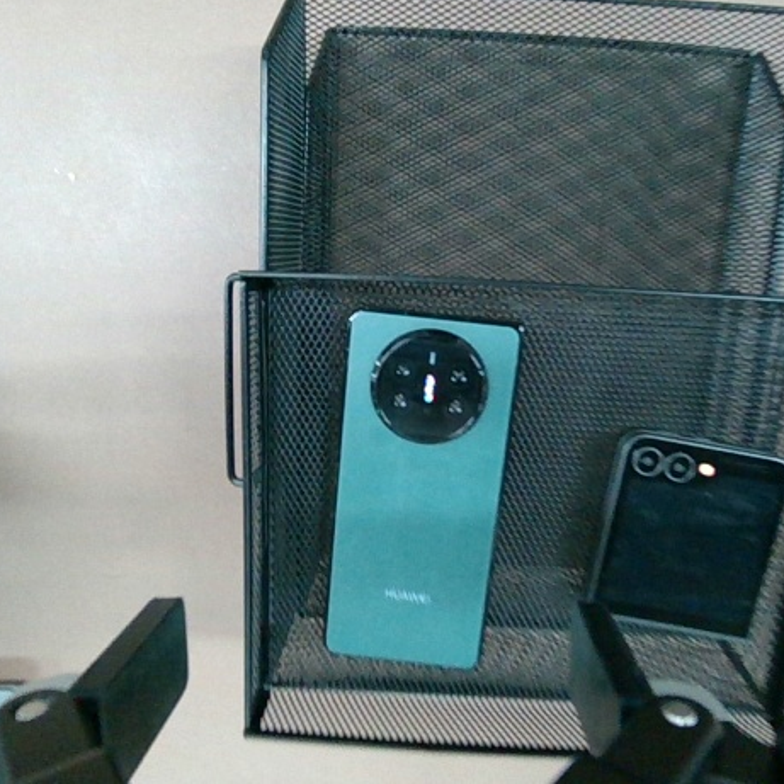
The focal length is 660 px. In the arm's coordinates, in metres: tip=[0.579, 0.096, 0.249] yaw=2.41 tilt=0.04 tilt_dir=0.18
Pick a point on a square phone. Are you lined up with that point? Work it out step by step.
Square phone: pixel (689, 533)
Spot straight below the gripper: (405, 484)
Offset right in the image: about 0.118 m
Offset up in the image: about -0.023 m
Image right, in the arm's axes = (cos(yaw), sin(yaw)) = (cos(2.41), sin(2.41)) = (-0.744, 0.668)
Image up, in the arm's axes = (-sin(yaw), cos(yaw)) = (-0.668, -0.744)
Move = offset right * image right + offset up * image up = 0.118 * (-0.744, 0.668) + (-0.023) * (-0.668, -0.744) = (-0.072, 0.096) m
Target = tip + move = (0.579, 0.096) + (-0.072, 0.096) = (0.507, 0.192) m
Length of the move = sqrt((-0.072)^2 + 0.096^2) = 0.120 m
Lined up (within 0.02 m)? 0.120 >= 0.02, so no
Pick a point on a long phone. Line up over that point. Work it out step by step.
Long phone: pixel (424, 488)
Spot straight below the gripper: (405, 484)
Offset right in the image: about 0.008 m
Offset up in the image: about -0.002 m
Image right, in the arm's axes = (cos(yaw), sin(yaw)) = (cos(2.41), sin(2.41)) = (-0.744, 0.668)
Image up, in the arm's axes = (-sin(yaw), cos(yaw)) = (-0.668, -0.744)
Move = offset right * image right + offset up * image up = 0.008 * (-0.744, 0.668) + (-0.002) * (-0.668, -0.744) = (-0.005, 0.007) m
Target = tip + move = (0.579, 0.096) + (-0.005, 0.007) = (0.574, 0.103) m
Length of the move = sqrt((-0.005)^2 + 0.007^2) = 0.009 m
Lined up to begin with (within 0.02 m)? 0.009 < 0.02, so yes
